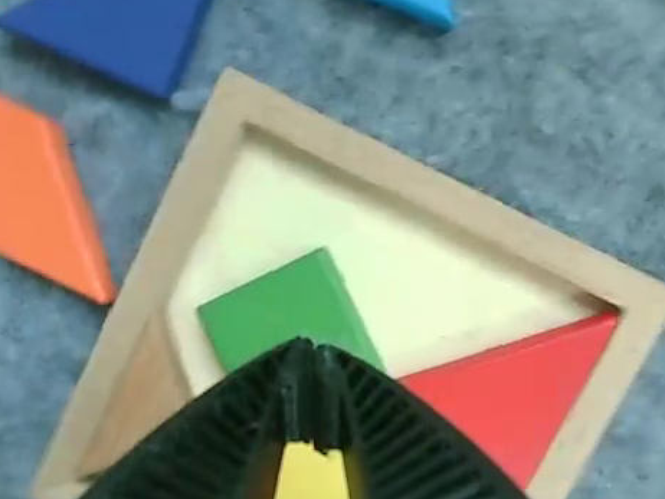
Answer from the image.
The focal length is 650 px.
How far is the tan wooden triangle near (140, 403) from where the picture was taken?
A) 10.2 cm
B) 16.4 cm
B
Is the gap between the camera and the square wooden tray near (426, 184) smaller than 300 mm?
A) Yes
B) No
A
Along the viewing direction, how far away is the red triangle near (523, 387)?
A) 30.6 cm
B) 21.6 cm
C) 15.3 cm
C
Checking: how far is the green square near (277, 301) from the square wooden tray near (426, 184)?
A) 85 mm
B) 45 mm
B
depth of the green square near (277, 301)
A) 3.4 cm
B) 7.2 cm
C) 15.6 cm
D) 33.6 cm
C
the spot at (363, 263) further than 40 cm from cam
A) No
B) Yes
A
